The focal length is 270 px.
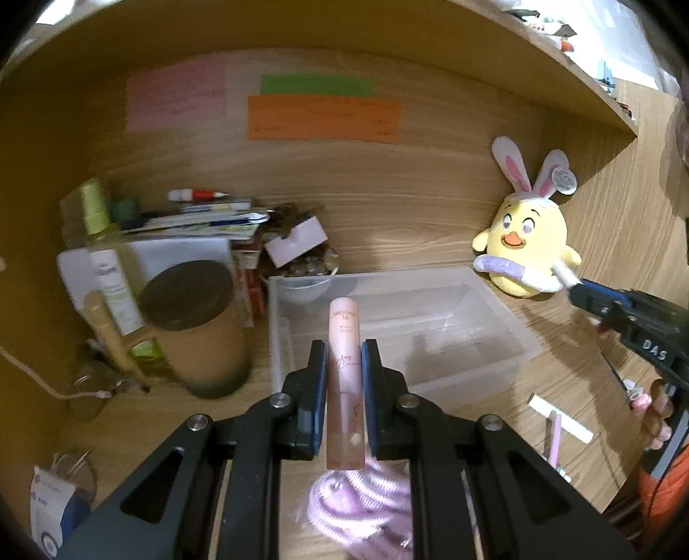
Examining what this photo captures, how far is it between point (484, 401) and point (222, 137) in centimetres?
45.4

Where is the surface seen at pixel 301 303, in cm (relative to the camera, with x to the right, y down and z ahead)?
(-5.1, 2.7, 31.9)

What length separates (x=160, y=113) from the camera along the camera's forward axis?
0.809 feet

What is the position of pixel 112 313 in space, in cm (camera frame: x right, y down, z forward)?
(-23.6, 3.4, 20.0)

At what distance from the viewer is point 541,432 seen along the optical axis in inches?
8.28

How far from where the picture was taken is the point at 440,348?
12.62 inches

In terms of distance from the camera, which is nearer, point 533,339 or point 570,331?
point 533,339

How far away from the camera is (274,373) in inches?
7.48

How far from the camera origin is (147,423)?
0.197 meters

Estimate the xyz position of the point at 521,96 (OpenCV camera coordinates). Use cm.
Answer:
(31.6, -33.0, 32.6)

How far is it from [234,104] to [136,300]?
0.854ft

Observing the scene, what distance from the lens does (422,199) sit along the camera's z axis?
1.376 feet

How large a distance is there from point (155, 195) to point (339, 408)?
0.376 metres

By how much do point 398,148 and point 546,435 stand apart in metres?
0.428

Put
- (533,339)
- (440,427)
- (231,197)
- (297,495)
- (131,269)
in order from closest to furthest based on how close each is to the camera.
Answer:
(440,427) < (297,495) < (131,269) < (533,339) < (231,197)

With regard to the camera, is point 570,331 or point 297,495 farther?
point 570,331

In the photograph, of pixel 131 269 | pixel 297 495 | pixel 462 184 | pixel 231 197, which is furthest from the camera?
pixel 462 184

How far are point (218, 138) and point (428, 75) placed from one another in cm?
30.9

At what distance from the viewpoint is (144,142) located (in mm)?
258

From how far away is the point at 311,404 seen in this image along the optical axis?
0.244ft

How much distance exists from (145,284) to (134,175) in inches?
7.39

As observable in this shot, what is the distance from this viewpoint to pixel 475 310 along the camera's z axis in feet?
1.100

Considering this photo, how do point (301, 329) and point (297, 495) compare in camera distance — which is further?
point (301, 329)
